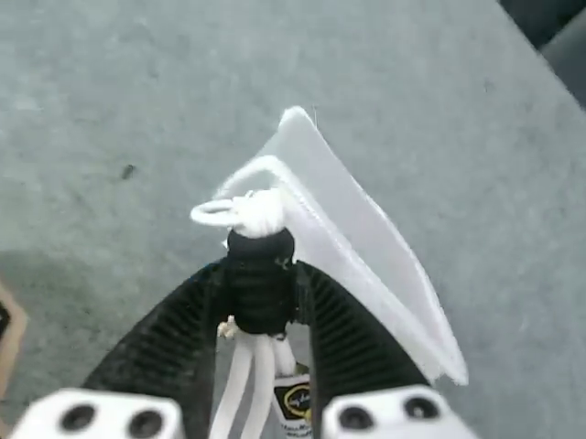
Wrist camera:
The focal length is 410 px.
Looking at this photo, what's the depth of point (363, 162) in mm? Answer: I'd say 361 mm.
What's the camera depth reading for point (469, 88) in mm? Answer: 393 mm from the camera.
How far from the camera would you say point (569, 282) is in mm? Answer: I'd estimate 380 mm.
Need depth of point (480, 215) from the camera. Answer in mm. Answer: Around 374 mm.
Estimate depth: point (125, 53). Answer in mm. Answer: That's 337 mm.
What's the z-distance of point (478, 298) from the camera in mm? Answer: About 361 mm from the camera.
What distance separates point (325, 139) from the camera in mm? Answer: Looks like 358 mm.
